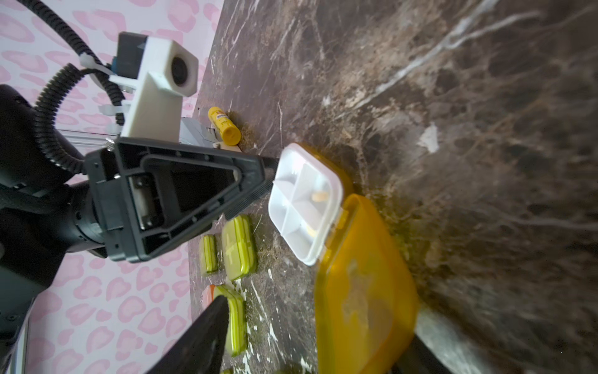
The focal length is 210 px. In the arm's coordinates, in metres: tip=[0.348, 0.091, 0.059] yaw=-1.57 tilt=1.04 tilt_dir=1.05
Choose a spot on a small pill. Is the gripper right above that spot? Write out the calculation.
Small pill: at (320, 195)
Going straight down, the gripper lands at: (368, 280)
Error right in the image: about -0.027 m
Error up in the image: about 0.045 m
Image right, in the arm's axes = (cos(yaw), sin(yaw)) = (cos(-1.57), sin(-1.57)) = (0.001, -1.000)
Image up, in the arm's axes = (-sin(yaw), cos(yaw)) = (1.000, 0.001)
Move = error right * image right + error up * image up = -0.027 * (0.001, -1.000) + 0.045 * (1.000, 0.001) = (0.045, 0.027) m
New position = tip + move = (0.348, 0.091) + (0.045, 0.027) = (0.393, 0.118) m
Length of the move = sqrt(0.045^2 + 0.027^2) = 0.052 m
Lined up (within 0.02 m)? 0.052 >= 0.02, so no
